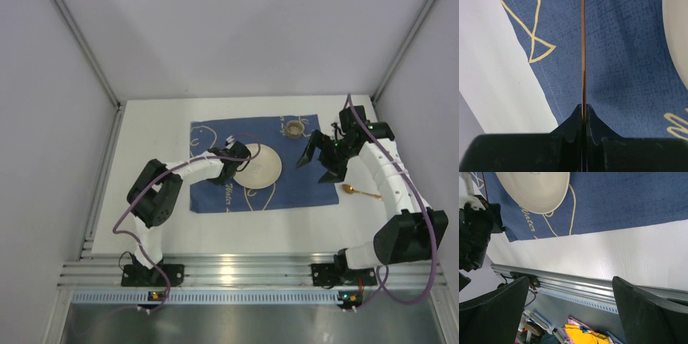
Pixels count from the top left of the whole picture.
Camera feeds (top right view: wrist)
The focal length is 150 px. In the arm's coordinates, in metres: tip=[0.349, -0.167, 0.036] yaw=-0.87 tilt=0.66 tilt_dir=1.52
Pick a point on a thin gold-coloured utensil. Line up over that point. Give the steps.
Thin gold-coloured utensil: at (583, 46)
Where the gripper would land: (591, 101)
Gap right in the image: about -0.008 m
Gap up in the image: about 0.058 m
Image right, in the arm's axes = (cos(yaw), sin(yaw)) = (cos(-0.87), sin(-0.87)) = (0.645, -0.764)
Image up, in the arm's axes = (-sin(yaw), cos(yaw)) = (0.764, 0.645)
Move = gap right * image right + gap up * image up = -0.008 * (0.645, -0.764) + 0.058 * (0.764, 0.645) = (0.039, 0.044) m
Target = tip + move = (0.349, -0.167) + (0.039, 0.044) = (0.388, -0.123) m
Distance to move = sqrt(0.039^2 + 0.044^2) = 0.059 m
Lined up before the move (within 0.02 m)? 0.059 >= 0.02, so no
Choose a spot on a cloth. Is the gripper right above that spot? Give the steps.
Cloth: at (624, 65)
Where the gripper would land: (591, 101)
Gap right in the image: about 0.032 m
Gap up in the image: about 0.045 m
Image right, in the arm's axes = (cos(yaw), sin(yaw)) = (cos(-0.87), sin(-0.87)) = (0.645, -0.764)
Image up, in the arm's axes = (-sin(yaw), cos(yaw)) = (0.764, 0.645)
Move = gap right * image right + gap up * image up = 0.032 * (0.645, -0.764) + 0.045 * (0.764, 0.645) = (0.055, 0.005) m
Target = tip + move = (0.349, -0.167) + (0.055, 0.005) = (0.404, -0.162) m
Distance to move = sqrt(0.055^2 + 0.005^2) = 0.055 m
Lined up (within 0.02 m)? 0.055 >= 0.02, so no
